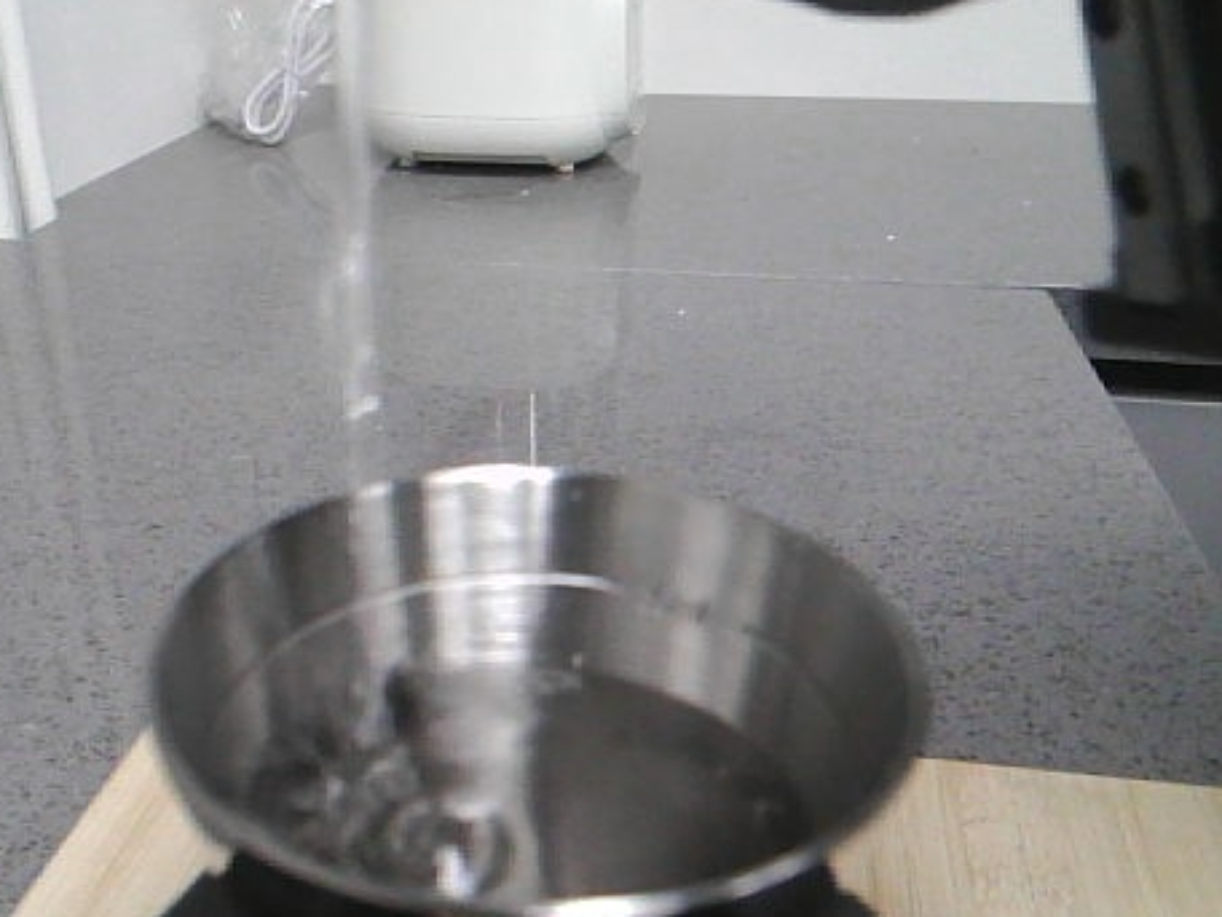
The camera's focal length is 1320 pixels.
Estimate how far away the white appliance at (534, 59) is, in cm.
95.6
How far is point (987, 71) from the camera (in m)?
1.210
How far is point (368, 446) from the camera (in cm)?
53.7
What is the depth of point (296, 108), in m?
1.092
